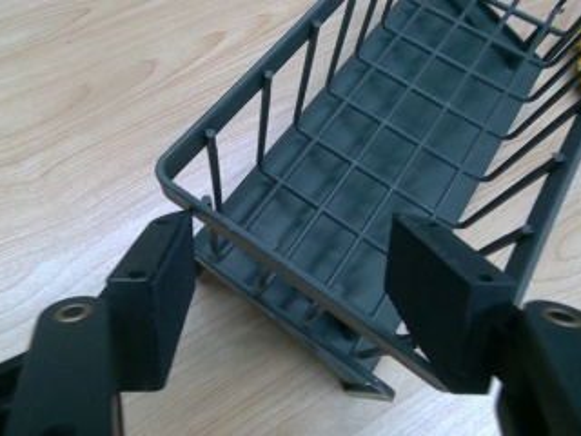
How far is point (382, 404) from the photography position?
0.182 metres

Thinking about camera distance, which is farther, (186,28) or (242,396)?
(186,28)

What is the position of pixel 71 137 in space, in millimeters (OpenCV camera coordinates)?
(-124, -46, 212)

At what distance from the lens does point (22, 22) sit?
240 mm

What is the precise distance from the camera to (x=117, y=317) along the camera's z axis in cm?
6.7

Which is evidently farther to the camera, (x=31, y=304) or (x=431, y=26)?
(x=431, y=26)

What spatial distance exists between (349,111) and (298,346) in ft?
0.373

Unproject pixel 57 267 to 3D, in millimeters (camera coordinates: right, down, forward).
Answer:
(-115, 25, 184)

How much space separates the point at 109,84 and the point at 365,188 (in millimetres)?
166

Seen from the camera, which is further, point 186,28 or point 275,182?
point 186,28

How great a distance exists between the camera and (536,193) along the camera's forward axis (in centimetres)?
23.5

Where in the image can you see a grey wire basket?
(413,118)

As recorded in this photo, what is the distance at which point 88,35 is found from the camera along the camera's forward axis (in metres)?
0.242

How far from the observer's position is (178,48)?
247mm

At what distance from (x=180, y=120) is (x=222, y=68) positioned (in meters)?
0.047

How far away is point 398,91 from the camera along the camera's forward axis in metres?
0.203

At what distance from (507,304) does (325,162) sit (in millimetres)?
118

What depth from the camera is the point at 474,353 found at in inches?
2.84
